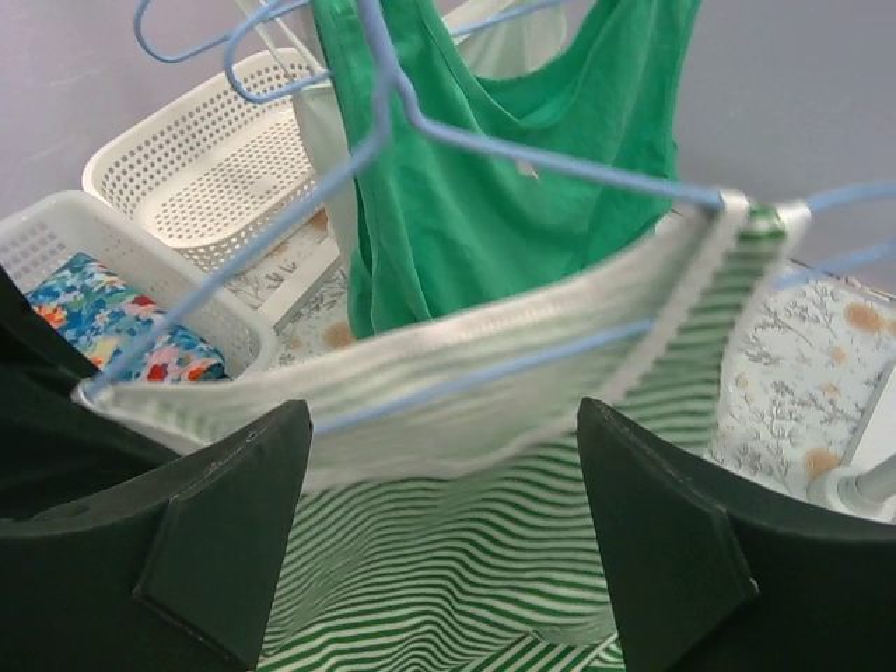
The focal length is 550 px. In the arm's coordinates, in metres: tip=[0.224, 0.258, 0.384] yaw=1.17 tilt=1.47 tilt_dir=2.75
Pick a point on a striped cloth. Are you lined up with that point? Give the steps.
Striped cloth: pixel (443, 552)
Going straight down, the gripper lands at: (458, 578)
Offset right in the picture ~ -0.009 m
Offset up in the picture ~ 0.011 m
Picture right, in the arm's axes = (cos(yaw), sin(yaw)) = (cos(1.17), sin(1.17)) = (0.390, 0.921)
Picture up, in the arm's axes = (-sin(yaw), cos(yaw)) = (-0.921, 0.390)
Move = offset right * picture right + offset up * picture up = -0.009 * (0.390, 0.921) + 0.011 * (-0.921, 0.390) = (-0.014, -0.004) m
Target = tip + move = (0.224, 0.258) + (-0.014, -0.004) = (0.210, 0.254) m
Distance to move = sqrt((-0.014)**2 + (-0.004)**2) = 0.015 m
Lined up (within 0.02 m)? 0.015 < 0.02, so yes
